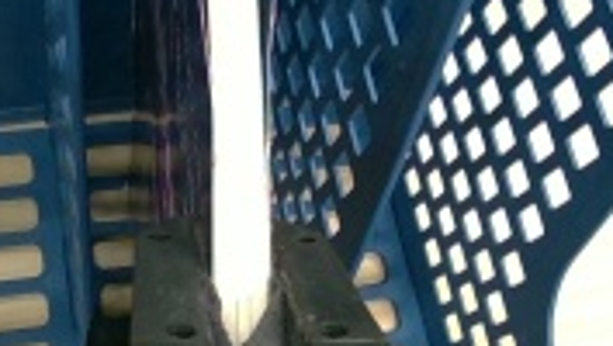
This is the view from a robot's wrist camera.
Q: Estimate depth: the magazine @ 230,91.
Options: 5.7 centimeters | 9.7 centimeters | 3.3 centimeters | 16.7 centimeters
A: 9.7 centimeters
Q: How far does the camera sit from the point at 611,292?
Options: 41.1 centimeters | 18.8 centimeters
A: 41.1 centimeters
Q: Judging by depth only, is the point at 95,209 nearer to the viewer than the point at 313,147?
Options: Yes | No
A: No
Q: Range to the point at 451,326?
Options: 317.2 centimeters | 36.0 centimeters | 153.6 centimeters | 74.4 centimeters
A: 36.0 centimeters
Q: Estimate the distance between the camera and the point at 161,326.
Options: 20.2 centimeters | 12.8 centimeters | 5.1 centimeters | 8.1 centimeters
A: 8.1 centimeters
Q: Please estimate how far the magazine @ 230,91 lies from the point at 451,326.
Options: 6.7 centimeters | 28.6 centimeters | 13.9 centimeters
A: 28.6 centimeters
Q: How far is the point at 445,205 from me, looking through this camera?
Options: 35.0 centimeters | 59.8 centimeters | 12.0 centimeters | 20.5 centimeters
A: 35.0 centimeters
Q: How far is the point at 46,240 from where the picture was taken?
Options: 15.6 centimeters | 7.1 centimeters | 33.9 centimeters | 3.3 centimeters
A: 33.9 centimeters
